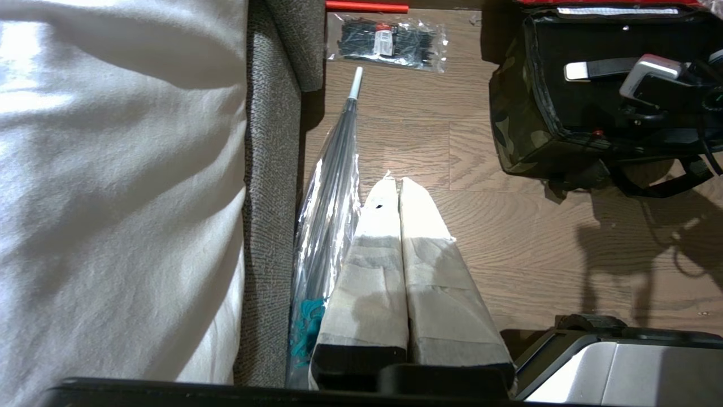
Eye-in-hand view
- So how far is pixel (527, 285) from pixel (64, 146)?
A) 26 cm
B) 16 cm
C) 68 cm
D) 42 cm
- C)
- what depth is pixel (95, 92) at
A) 16 cm
B) 64 cm
C) 32 cm
D) 128 cm
- A)
- Need to know if pixel (602, 390) is further from the camera than pixel (527, 285).
A) No
B) Yes
- A)
- What's the depth of pixel (64, 146) in this frame?
A) 3 cm
B) 7 cm
C) 32 cm
D) 15 cm
- D)
